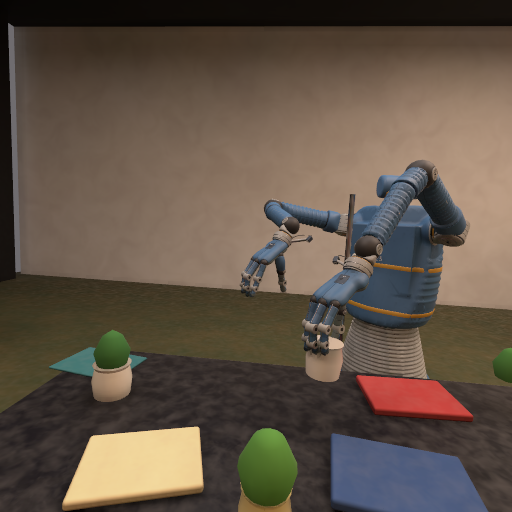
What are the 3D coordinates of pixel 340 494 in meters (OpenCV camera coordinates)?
(0.174, 0.492, 0.663)

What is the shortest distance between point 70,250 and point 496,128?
632.2 cm

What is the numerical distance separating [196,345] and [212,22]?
14.010 feet

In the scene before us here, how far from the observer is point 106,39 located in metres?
4.62

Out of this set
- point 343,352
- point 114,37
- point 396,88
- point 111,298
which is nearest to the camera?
point 343,352

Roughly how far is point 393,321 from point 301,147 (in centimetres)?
347.2

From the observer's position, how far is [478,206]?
14.336 ft

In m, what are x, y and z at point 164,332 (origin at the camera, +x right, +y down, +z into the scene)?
(-0.824, 0.689, 2.895)

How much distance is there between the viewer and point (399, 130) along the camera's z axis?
14.321ft

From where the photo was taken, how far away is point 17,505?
62.8 centimetres

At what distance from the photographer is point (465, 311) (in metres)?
4.23

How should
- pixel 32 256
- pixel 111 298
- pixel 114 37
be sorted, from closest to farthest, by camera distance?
pixel 111 298 → pixel 114 37 → pixel 32 256

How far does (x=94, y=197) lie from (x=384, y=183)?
4542 millimetres

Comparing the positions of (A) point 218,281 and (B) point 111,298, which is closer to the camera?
(B) point 111,298

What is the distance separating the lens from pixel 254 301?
164.10 inches

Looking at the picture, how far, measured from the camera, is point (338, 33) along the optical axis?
4311 mm

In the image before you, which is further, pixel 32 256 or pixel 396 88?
pixel 32 256

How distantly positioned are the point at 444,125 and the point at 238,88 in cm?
284.2

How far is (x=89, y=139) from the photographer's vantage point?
15.727 ft

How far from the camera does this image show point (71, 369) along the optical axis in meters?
1.16

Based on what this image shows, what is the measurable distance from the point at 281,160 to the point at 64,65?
3485mm

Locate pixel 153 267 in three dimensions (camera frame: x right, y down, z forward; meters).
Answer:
(-1.565, 0.176, 4.907)
